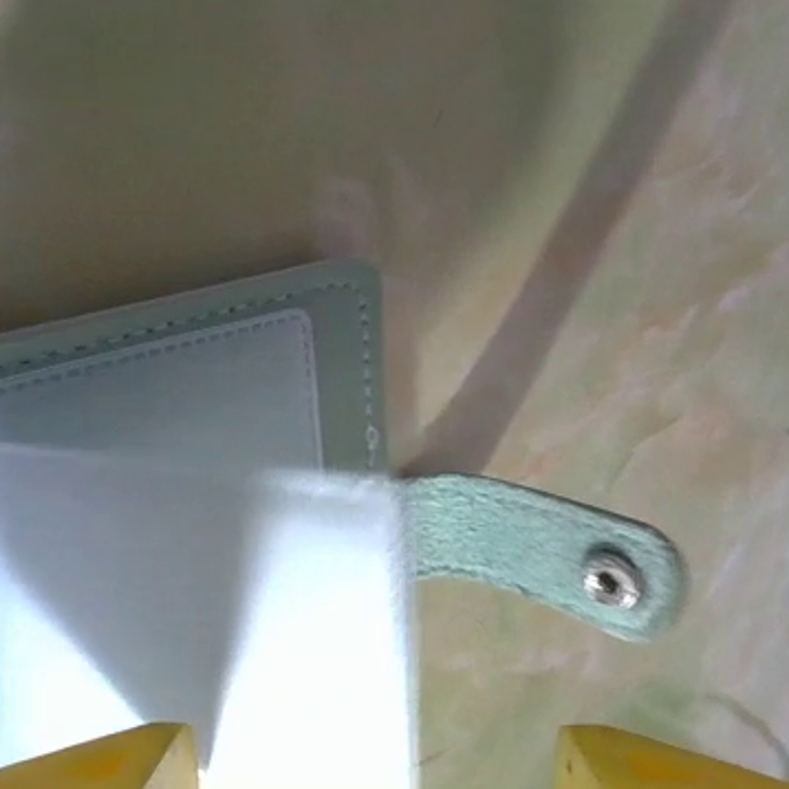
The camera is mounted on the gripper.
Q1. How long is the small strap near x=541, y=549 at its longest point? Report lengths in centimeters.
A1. 4.8cm

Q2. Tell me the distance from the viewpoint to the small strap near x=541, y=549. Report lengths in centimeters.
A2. 14.8cm

